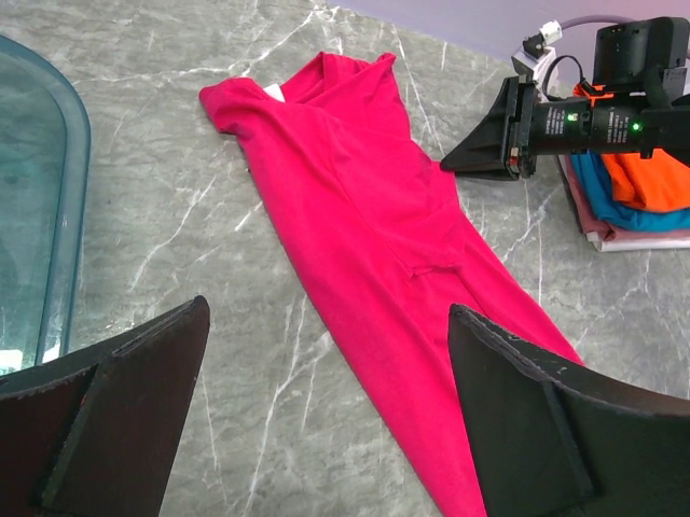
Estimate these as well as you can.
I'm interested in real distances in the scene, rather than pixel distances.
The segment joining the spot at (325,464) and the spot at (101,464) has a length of 11.7 in.
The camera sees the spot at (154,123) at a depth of 15.3 in.
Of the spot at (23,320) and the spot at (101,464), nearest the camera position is the spot at (101,464).
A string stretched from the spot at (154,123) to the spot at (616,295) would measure 24.6 in.
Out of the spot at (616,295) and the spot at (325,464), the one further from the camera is the spot at (616,295).
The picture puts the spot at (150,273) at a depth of 13.5 in.
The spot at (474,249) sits 19.5 in from the camera.
